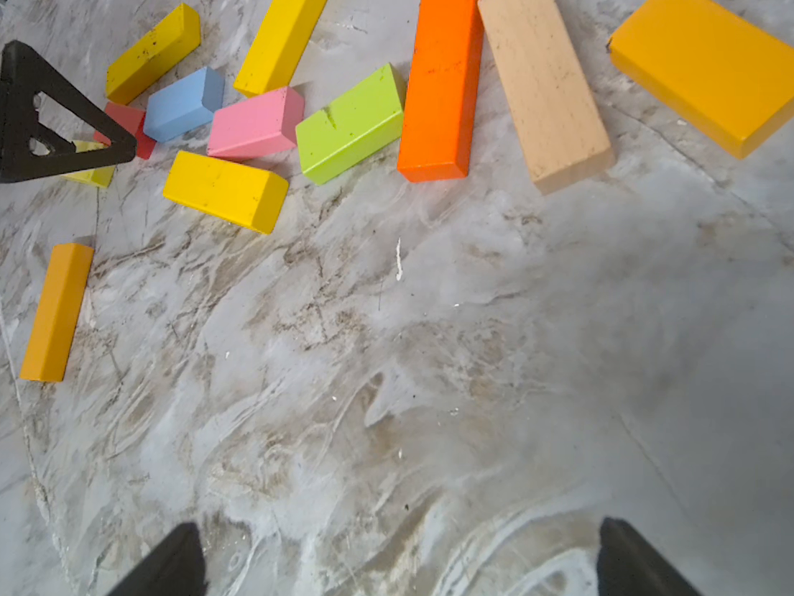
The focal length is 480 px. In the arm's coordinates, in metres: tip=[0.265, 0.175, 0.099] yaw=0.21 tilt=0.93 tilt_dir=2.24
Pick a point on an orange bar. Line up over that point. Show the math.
Orange bar: at (444, 78)
Where the gripper would land: (535, 510)
Gap right in the picture ~ -0.020 m
Gap up in the picture ~ 0.161 m
Picture right, in the arm's axes = (cos(yaw), sin(yaw)) = (cos(0.21), sin(0.21)) = (0.978, 0.208)
Picture up, in the arm's axes = (-sin(yaw), cos(yaw)) = (-0.208, 0.978)
Move = gap right * picture right + gap up * picture up = -0.020 * (0.978, 0.208) + 0.161 * (-0.208, 0.978) = (-0.053, 0.153) m
Goal = tip + move = (0.265, 0.175) + (-0.053, 0.153) = (0.212, 0.328) m
Distance to move = sqrt((-0.053)**2 + 0.153**2) = 0.162 m
Lined up before the move (within 0.02 m)? 0.162 >= 0.02, so no
